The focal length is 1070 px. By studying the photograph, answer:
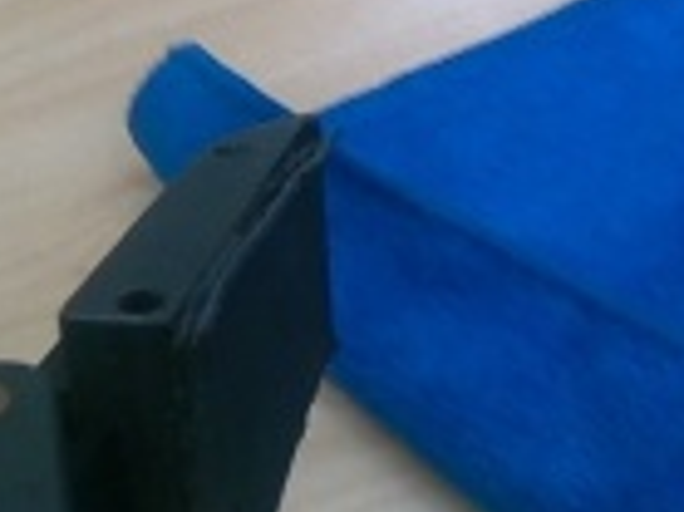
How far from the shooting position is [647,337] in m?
0.21

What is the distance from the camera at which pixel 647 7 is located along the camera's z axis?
27.3 cm

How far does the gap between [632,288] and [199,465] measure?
0.535ft

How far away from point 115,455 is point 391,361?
142 millimetres

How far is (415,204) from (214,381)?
0.16 metres

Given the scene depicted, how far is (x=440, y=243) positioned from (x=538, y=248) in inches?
0.83

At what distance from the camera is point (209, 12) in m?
0.28

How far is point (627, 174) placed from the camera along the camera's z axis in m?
0.24

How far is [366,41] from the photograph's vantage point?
0.895 feet

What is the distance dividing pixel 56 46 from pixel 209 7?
3.8 centimetres

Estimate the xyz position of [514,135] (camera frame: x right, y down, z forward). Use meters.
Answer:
(0.041, -0.028, 0.249)

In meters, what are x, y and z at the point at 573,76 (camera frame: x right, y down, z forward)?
(0.057, -0.045, 0.259)

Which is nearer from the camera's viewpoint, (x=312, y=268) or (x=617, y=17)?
(x=312, y=268)

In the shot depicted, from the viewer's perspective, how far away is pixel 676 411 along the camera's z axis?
0.20 metres

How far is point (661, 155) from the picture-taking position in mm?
241

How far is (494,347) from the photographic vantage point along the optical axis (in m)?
0.21

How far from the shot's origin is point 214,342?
0.07 meters

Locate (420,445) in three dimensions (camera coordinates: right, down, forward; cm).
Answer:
(1.6, 3.5, 20.8)
